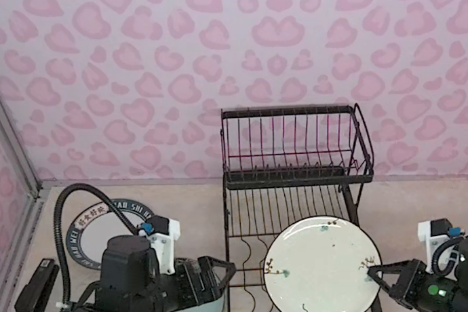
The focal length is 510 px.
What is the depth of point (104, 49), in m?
1.009
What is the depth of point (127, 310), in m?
0.651
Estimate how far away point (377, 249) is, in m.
0.852
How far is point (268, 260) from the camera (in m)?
0.877
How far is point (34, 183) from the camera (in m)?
1.243
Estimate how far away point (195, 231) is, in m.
1.143
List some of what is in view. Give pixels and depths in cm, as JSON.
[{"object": "black stapler", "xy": [30, 305], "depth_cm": 96.9}]
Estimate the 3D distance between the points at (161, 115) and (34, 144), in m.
0.315
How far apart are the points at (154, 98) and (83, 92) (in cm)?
15.1
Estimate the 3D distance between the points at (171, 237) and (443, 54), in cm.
66.8
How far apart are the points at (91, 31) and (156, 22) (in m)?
0.129
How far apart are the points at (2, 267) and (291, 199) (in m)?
0.667
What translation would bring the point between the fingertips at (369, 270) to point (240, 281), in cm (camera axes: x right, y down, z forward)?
-21.9, 3.8, 17.8
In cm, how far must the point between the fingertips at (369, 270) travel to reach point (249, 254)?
29.6
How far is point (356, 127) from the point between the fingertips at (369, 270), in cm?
31.3
